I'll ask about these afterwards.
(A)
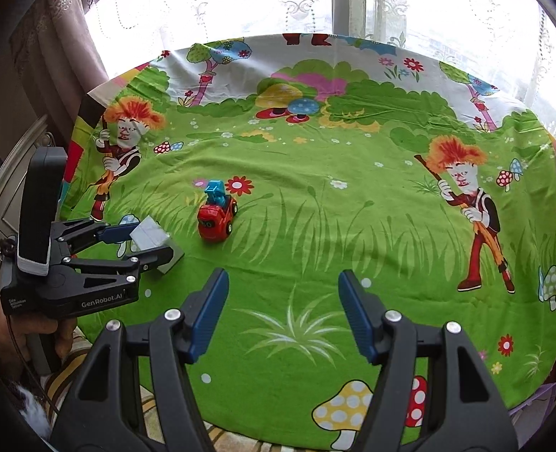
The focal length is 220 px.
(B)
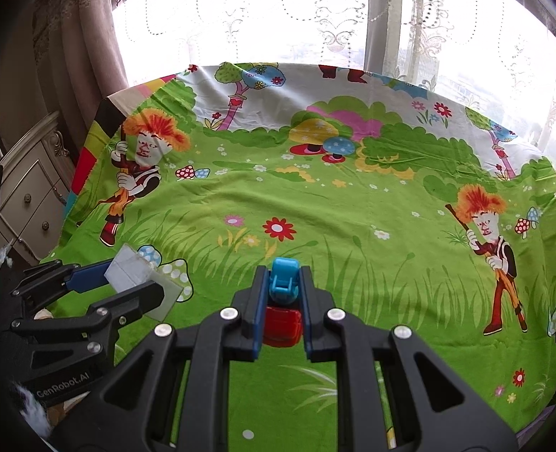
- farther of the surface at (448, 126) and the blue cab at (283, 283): surface at (448, 126)
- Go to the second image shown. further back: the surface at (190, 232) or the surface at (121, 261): surface at (190, 232)
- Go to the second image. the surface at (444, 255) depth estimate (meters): 0.22
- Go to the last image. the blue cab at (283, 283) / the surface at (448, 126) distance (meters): 0.45
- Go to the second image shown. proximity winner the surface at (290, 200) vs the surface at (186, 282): surface at (186, 282)
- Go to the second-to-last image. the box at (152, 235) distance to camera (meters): 0.20
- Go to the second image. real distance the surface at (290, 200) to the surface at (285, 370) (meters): 0.21
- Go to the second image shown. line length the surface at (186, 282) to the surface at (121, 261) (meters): 0.09
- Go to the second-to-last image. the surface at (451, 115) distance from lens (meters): 0.27
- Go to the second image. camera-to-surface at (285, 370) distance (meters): 0.16
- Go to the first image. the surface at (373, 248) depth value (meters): 0.21
